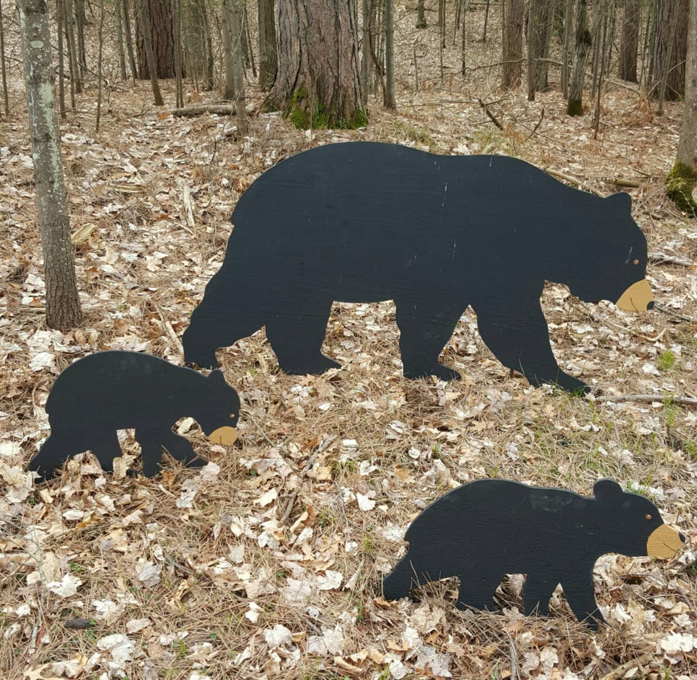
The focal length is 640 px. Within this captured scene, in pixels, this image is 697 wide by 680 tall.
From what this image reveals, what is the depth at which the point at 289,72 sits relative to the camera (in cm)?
757

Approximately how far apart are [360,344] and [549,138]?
593 centimetres

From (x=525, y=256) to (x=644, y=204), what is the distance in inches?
167

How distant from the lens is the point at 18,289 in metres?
5.22

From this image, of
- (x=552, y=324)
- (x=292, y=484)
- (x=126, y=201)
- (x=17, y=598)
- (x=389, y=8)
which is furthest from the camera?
(x=389, y=8)

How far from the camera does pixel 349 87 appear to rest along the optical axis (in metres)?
7.50

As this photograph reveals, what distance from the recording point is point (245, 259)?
4113 millimetres

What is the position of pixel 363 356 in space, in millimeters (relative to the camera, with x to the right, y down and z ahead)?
(116, 123, 4898)

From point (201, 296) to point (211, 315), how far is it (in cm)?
141

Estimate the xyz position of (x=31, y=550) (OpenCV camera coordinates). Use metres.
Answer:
(-1.55, 1.03, 3.12)

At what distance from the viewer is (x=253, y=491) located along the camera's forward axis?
359 cm

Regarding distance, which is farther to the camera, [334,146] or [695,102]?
[695,102]

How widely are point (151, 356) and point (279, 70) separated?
5.41 metres

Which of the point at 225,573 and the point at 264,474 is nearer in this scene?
the point at 225,573

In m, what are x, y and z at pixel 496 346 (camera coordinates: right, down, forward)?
(1.01, 0.04, 4.34)

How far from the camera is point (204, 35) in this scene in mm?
10930

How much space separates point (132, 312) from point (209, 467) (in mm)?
1921

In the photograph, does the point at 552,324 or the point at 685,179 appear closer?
the point at 552,324

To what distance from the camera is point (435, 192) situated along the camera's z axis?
4000 mm

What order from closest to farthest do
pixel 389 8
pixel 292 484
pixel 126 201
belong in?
pixel 292 484 < pixel 126 201 < pixel 389 8

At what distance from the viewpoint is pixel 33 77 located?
4.16 m

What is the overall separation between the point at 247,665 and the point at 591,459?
7.58 feet

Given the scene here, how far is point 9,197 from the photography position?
6332mm
